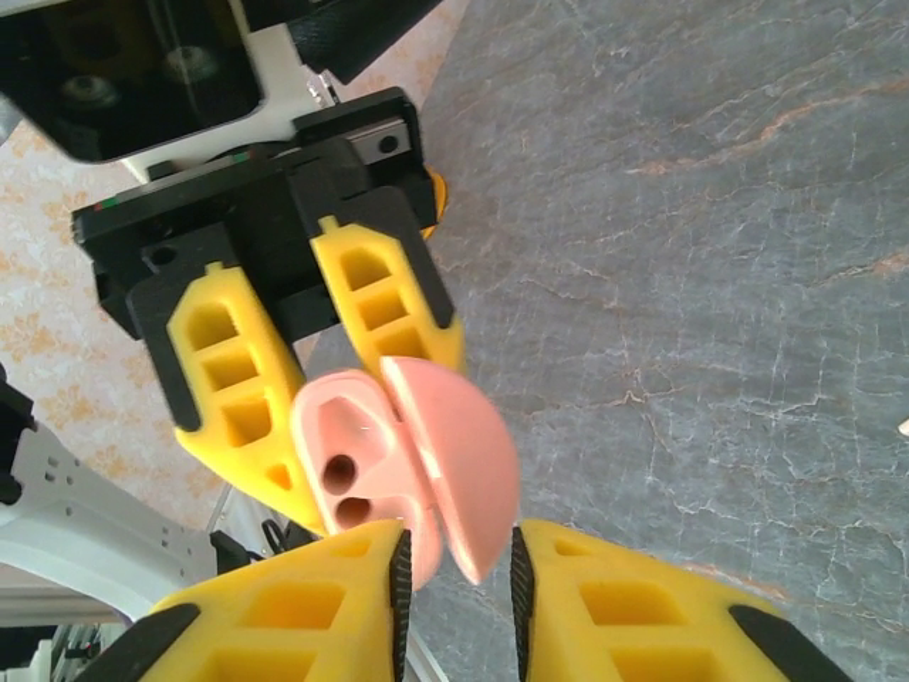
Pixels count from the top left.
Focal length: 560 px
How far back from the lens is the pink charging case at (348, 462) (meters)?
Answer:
0.118
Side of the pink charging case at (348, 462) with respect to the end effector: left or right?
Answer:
left
